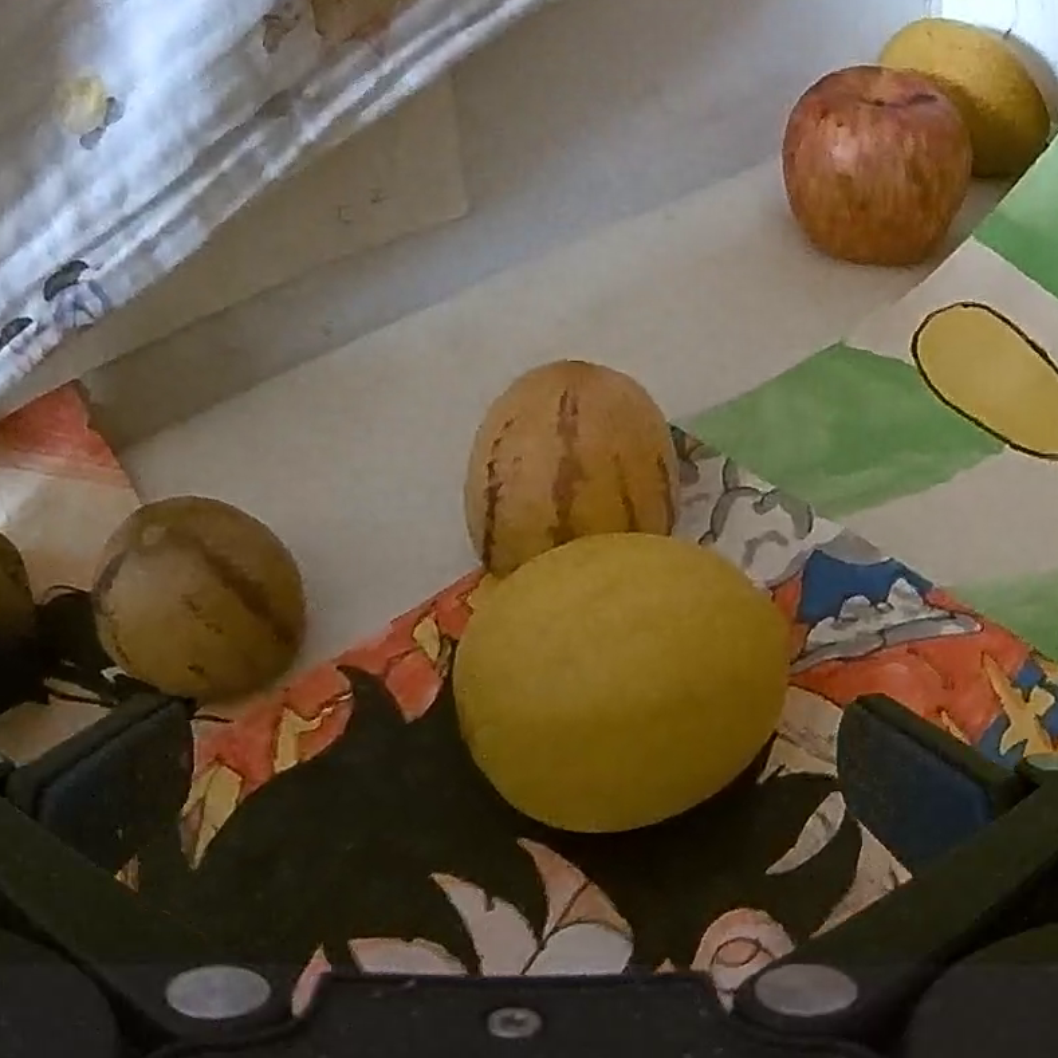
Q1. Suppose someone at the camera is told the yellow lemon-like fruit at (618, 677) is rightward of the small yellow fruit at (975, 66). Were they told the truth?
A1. no

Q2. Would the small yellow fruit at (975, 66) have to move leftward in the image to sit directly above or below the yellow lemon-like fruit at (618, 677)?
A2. yes

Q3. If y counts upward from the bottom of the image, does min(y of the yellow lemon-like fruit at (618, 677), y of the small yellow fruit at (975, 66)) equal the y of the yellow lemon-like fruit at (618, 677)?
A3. yes

